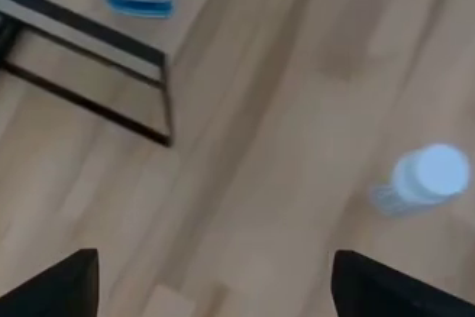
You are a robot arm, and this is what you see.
[request] Which direction of camera yaw, left or right, would take the white bottle at (430, 175) farther from the middle of the image?
[reply] Left.
[request] Poking the white bottle at (430, 175) so it moves toward the image's vertical centre line: left or right side?
[reply] Right.
